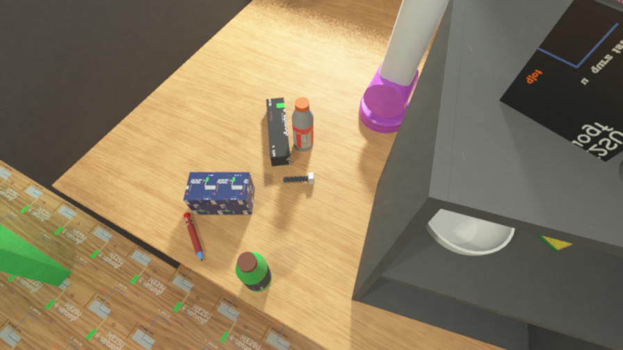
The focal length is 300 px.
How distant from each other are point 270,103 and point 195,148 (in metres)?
0.208

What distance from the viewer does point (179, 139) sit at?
2.421 ft

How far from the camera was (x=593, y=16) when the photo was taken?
16.2 centimetres

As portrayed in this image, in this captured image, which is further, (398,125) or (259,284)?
(398,125)

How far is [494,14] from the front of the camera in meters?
0.286

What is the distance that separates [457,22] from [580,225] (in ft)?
0.649

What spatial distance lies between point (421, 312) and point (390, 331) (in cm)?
6.4

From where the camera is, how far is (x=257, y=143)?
2.404ft

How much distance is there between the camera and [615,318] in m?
0.342

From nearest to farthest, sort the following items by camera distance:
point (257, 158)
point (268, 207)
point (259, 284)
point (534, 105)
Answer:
point (534, 105) < point (259, 284) < point (268, 207) < point (257, 158)

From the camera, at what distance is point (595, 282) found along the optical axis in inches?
14.23

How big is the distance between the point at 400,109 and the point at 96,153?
27.97 inches

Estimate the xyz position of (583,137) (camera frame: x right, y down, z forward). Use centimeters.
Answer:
(18.1, -2.5, 20.2)

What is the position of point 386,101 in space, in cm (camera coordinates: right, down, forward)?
(16.5, -16.2, 67.0)

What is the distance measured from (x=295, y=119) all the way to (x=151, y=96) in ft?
1.450

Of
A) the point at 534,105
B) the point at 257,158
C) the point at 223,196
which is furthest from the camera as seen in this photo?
the point at 257,158

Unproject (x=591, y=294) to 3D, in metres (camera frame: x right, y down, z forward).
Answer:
(0.327, 0.140, 0.354)

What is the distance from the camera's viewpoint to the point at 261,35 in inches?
37.13

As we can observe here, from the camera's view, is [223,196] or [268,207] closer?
[223,196]

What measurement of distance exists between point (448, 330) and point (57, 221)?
5.547 feet

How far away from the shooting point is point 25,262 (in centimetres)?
110.0

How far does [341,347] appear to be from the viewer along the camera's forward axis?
1.693ft
